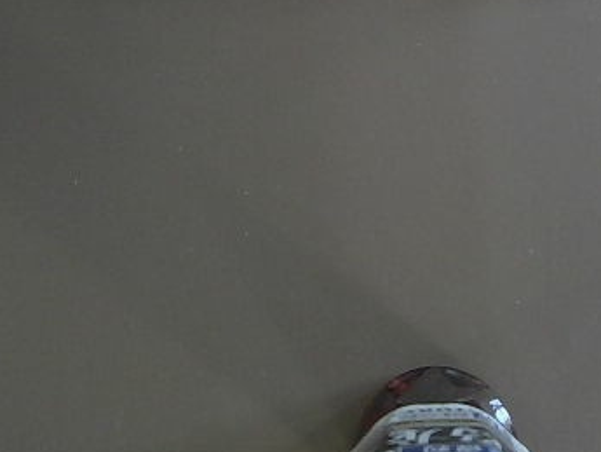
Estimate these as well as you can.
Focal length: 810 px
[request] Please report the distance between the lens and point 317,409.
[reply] ~13.7 inches
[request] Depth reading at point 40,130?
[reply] ~14.8 inches
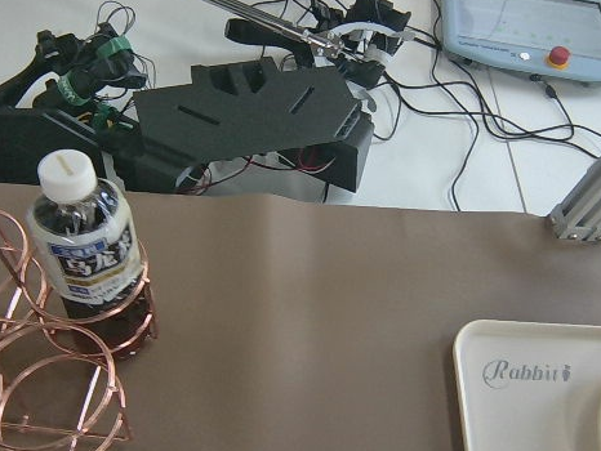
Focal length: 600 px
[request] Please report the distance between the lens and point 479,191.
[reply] ~31.9 inches
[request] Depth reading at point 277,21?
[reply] ~32.7 inches
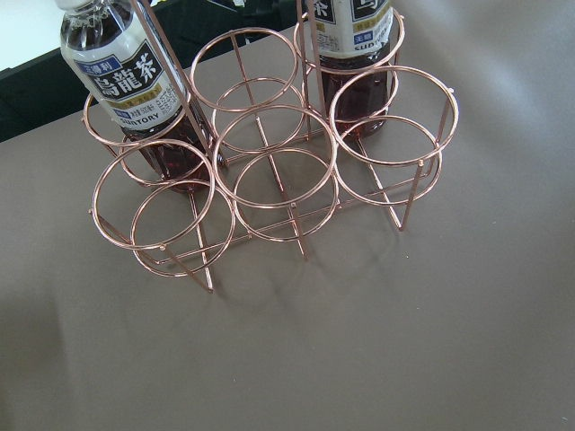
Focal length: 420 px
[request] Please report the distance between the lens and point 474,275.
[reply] ~13.8 inches
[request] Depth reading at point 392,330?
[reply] ~13.4 inches
